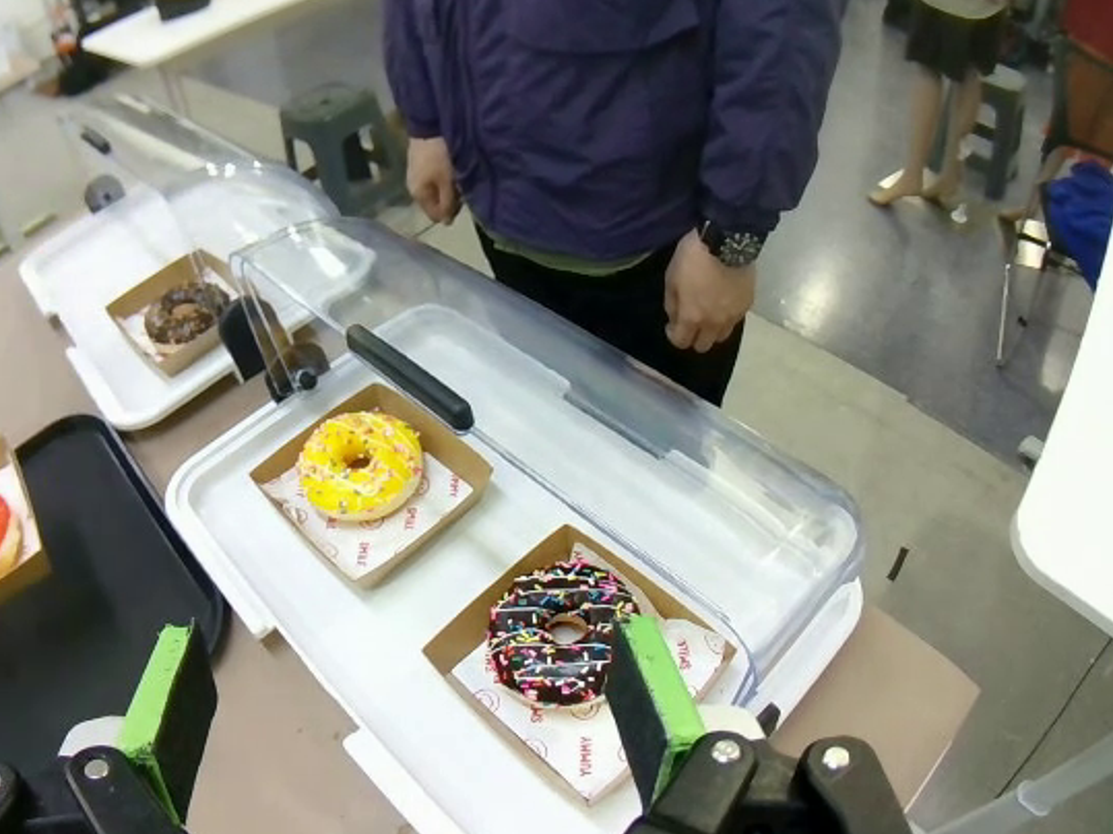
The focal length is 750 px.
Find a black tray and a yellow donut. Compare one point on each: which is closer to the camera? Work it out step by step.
Black tray: pixel (54, 659), depth ≈ 50.2 cm
Yellow donut: pixel (362, 459), depth ≈ 56.4 cm
Depths: 50.2 < 56.4
Closer: black tray
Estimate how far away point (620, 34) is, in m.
0.510
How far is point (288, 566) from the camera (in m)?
0.532
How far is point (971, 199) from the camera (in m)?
2.080
